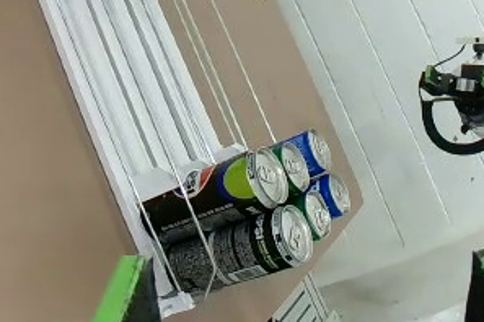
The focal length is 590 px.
the blue-and-white can at (x=333, y=191) z-depth (meters): 0.641
object length the dark-labelled can at (x=271, y=243) (meters): 0.131
the rack z-depth (meters): 0.672
